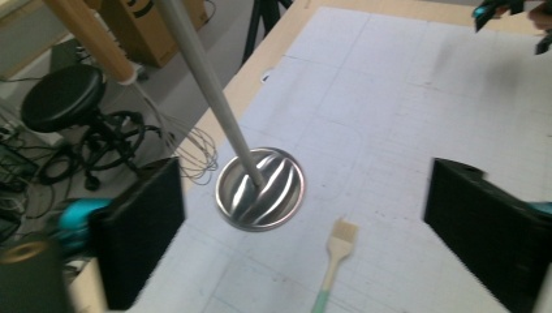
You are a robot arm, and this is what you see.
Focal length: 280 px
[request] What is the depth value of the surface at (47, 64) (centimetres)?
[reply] 191.6 centimetres
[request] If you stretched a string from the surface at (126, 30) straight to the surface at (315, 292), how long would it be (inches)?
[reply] 66.3 inches
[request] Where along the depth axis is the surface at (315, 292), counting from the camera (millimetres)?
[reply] 360 millimetres
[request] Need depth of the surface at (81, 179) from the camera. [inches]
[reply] 52.6 inches
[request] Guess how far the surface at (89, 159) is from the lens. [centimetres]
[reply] 136.5 centimetres
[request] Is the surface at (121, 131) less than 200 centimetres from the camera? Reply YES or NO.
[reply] YES
